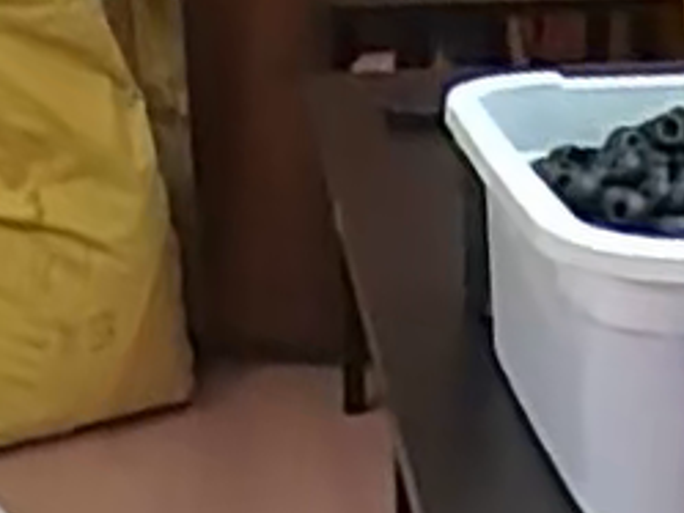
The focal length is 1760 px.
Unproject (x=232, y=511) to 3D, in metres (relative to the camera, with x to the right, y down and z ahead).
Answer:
(-0.139, 0.325, 2.252)

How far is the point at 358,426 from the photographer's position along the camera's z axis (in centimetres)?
237.0

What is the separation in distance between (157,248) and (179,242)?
77 millimetres

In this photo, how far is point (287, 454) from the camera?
7.627 ft

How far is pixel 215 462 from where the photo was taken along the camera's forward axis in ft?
7.673

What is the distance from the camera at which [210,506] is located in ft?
7.479

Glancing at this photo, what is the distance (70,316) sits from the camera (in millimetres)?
2268

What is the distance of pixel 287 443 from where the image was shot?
92.38 inches

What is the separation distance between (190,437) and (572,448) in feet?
5.838

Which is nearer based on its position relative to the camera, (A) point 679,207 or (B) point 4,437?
(A) point 679,207

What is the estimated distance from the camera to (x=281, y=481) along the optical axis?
228.2cm

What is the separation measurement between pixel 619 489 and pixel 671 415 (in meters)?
0.042

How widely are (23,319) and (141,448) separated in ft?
0.780

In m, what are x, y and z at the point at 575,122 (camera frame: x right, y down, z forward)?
(0.099, -0.057, 0.743)

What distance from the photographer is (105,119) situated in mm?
2243

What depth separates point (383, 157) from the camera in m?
1.187

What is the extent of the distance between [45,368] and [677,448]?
1757 millimetres

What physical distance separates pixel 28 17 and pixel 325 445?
65.9 cm

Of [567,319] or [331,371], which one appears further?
[331,371]

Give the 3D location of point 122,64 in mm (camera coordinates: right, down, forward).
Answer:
(-271, -238, 2239)

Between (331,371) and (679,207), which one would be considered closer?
(679,207)

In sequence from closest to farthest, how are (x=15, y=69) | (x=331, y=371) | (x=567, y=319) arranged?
(x=567, y=319)
(x=15, y=69)
(x=331, y=371)

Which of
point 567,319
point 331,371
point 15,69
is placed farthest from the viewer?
point 331,371
